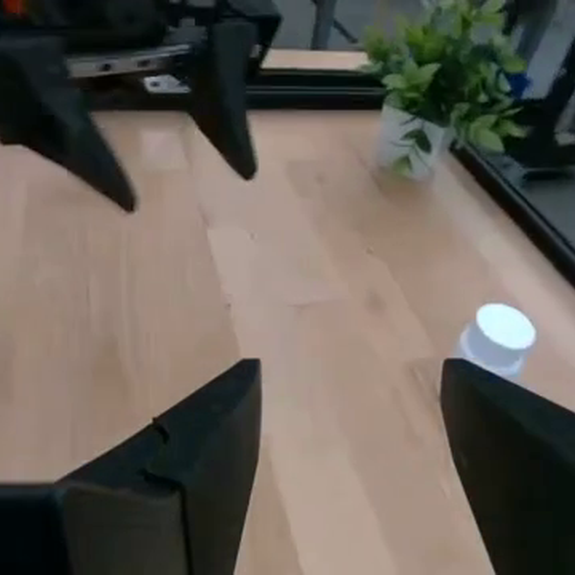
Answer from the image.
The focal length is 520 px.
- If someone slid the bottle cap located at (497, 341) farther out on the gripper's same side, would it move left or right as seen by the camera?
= right
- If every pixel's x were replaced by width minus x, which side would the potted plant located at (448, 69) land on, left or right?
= left
